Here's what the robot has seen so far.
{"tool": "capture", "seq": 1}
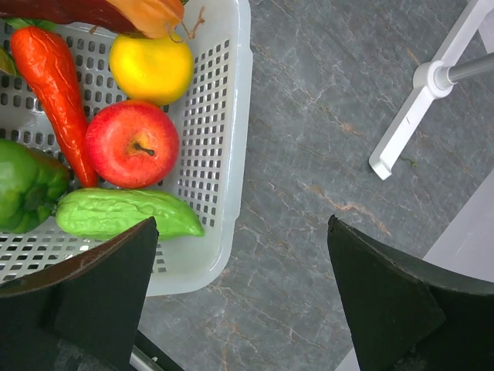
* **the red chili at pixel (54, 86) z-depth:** 25.3cm.
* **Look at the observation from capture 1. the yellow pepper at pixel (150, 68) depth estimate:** 26.1cm.
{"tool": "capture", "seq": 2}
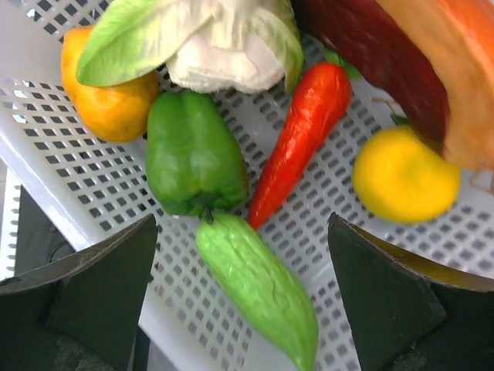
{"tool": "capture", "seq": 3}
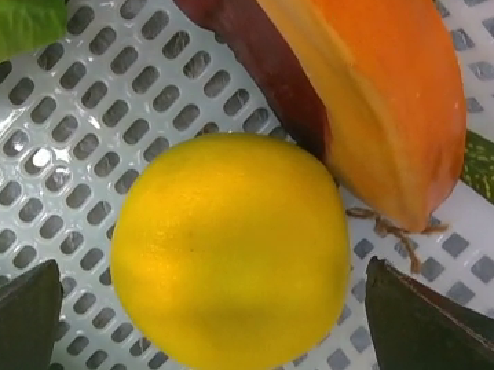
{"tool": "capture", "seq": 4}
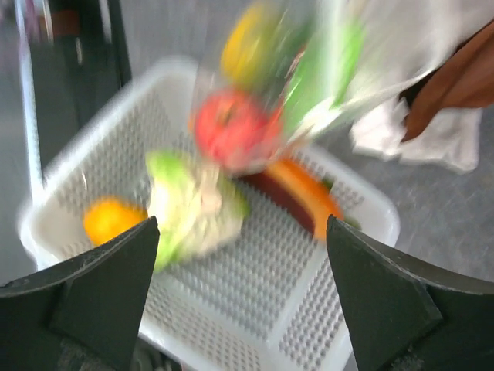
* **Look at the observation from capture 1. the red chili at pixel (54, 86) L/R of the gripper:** Left.
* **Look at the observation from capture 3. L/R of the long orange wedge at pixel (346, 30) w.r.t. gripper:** Right.
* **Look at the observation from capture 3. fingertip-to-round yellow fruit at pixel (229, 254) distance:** 1.2cm.
